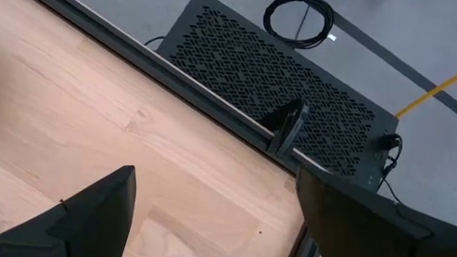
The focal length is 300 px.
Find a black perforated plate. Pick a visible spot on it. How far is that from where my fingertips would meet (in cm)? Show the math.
Where the fingertips would meet: at (217, 178), depth ~ 10.9 cm
Black perforated plate: at (252, 70), depth ~ 70.5 cm
Forward = object depth - fingertip depth = 70.5 - 10.9 = 59.6 cm
Right of the fingertips ~ 13.9 cm
Down from the fingertips ~ -15.1 cm
Total distance = sqrt(forward**2 + right**2 + down**2) = sqrt(59.6**2 + 13.9**2 + (-15.1)**2) = 63.0 cm
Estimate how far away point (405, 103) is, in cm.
146.3
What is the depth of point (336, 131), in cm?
70.7
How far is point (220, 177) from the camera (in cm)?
34.1
